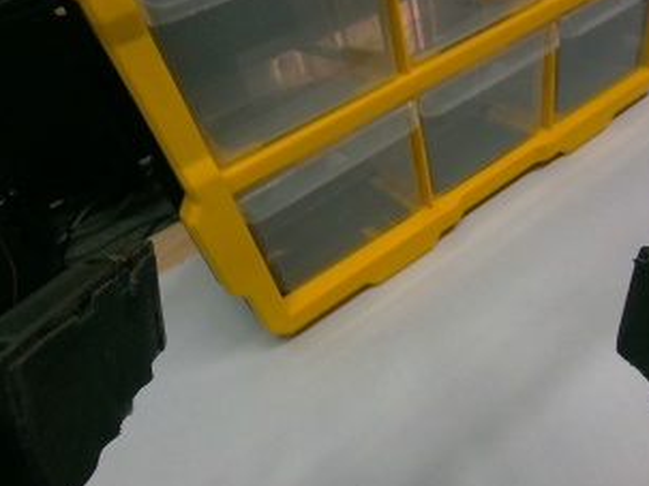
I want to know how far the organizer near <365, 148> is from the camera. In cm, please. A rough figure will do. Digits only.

26

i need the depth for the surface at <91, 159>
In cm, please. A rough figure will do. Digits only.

154

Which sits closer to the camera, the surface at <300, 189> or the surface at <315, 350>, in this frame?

surface at <300, 189>

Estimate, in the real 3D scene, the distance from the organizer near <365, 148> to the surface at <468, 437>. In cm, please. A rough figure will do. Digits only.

16

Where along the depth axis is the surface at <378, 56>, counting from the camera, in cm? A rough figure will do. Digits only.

25

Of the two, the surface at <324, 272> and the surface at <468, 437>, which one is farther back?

surface at <324, 272>

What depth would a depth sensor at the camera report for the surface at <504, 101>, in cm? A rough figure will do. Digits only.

31

